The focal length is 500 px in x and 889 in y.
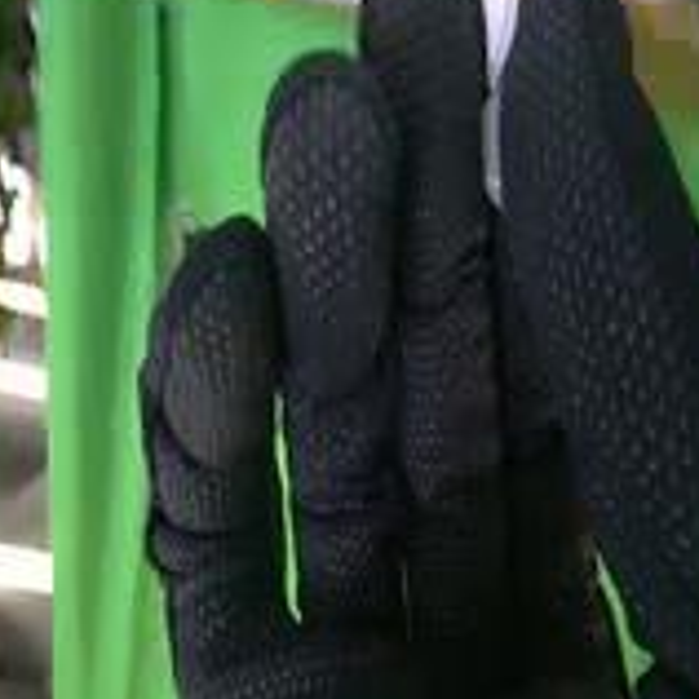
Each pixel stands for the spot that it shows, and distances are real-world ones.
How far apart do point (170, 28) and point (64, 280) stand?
0.403 metres

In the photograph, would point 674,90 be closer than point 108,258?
Yes

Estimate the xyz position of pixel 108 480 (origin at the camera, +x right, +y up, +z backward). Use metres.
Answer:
(-0.570, -0.176, -1.269)

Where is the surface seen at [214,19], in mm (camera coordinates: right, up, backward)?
(-301, 421, -1181)

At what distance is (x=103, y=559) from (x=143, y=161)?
549mm

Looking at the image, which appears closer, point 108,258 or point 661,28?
point 661,28

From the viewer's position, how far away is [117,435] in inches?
49.66

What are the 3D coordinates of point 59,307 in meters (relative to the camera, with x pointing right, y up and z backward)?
(-0.654, 0.053, -1.226)

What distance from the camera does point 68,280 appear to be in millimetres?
1219

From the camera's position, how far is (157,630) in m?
1.317

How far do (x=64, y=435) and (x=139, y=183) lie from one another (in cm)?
37.9

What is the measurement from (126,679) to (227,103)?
33.00 inches

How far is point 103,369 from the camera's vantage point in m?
1.243

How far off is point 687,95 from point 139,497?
1263mm

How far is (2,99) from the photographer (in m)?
2.429

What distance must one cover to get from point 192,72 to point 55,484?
24.91 inches

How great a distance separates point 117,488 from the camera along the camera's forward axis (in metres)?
1.274

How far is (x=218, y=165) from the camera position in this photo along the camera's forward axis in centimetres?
120.5

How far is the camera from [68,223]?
3.957ft

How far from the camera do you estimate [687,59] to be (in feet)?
0.779
